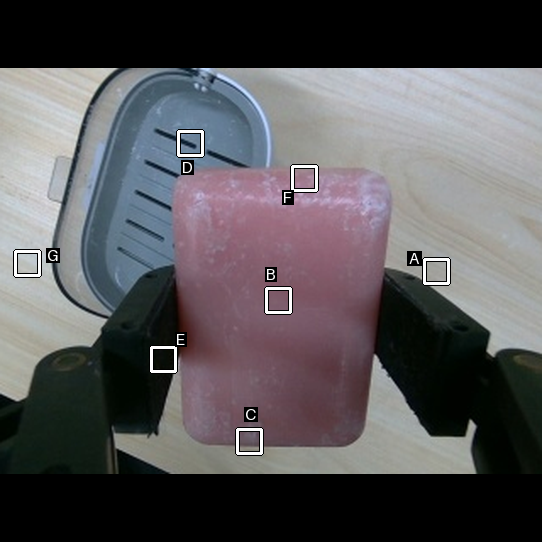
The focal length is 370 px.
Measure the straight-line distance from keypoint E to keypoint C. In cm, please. Around 3.2 centimetres
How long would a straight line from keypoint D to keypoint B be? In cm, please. Around 12.3 centimetres
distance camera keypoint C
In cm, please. Around 9.1 centimetres
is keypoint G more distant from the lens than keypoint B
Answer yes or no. Yes
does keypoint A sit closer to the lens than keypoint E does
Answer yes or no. No
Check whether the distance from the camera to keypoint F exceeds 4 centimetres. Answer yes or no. Yes
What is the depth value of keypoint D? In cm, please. Around 17.6 centimetres
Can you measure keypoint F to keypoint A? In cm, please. Around 16.7 centimetres
